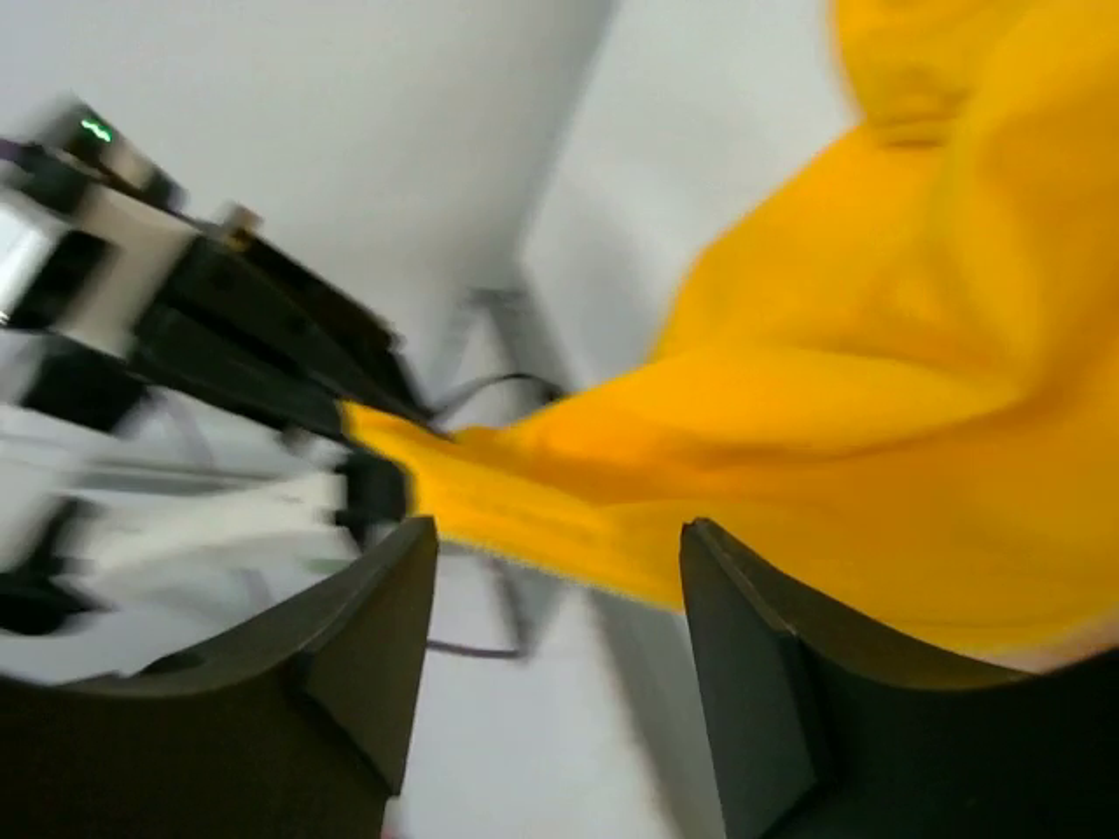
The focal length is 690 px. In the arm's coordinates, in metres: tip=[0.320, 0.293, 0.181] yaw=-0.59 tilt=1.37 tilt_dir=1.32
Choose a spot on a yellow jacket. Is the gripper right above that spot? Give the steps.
Yellow jacket: pixel (840, 455)
Spot straight below the gripper: (978, 568)
Offset right in the picture: about -0.026 m
Offset up in the picture: about 0.043 m
Picture right, in the arm's axes = (cos(yaw), sin(yaw)) = (cos(-0.59), sin(-0.59)) = (0.831, -0.556)
Picture up, in the arm's axes = (-sin(yaw), cos(yaw)) = (0.556, 0.831)
Move = offset right * picture right + offset up * picture up = -0.026 * (0.831, -0.556) + 0.043 * (0.556, 0.831) = (0.002, 0.050) m
Goal = tip + move = (0.320, 0.293) + (0.002, 0.050) = (0.322, 0.343) m
Distance to move = sqrt(0.002^2 + 0.050^2) = 0.050 m
Lined up (within 0.02 m)? 0.050 >= 0.02, so no
